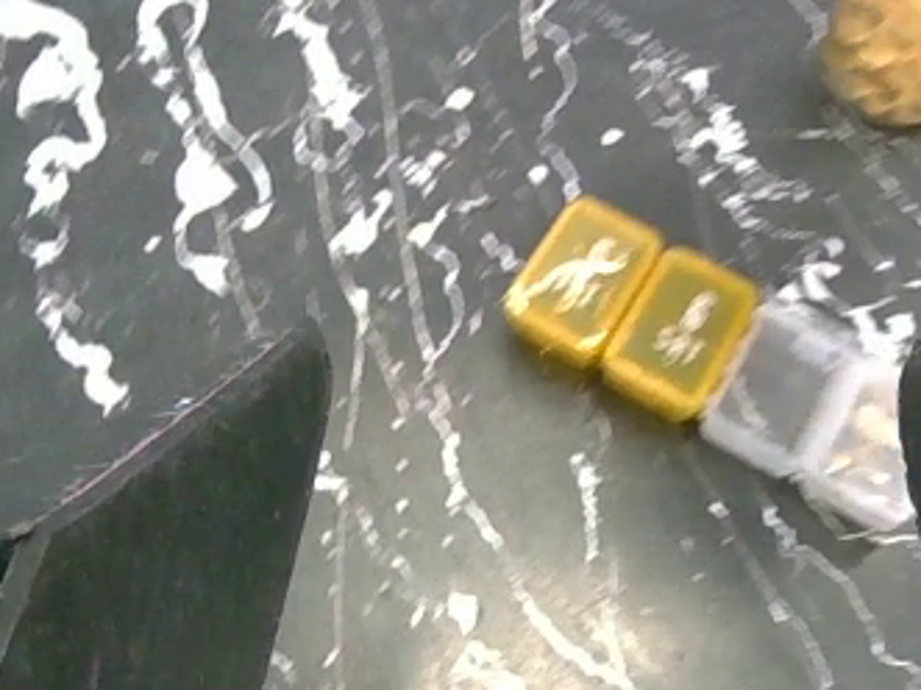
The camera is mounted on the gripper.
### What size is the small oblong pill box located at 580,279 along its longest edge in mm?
Approximately 43 mm

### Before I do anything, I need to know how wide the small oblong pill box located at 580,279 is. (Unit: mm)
Approximately 29 mm

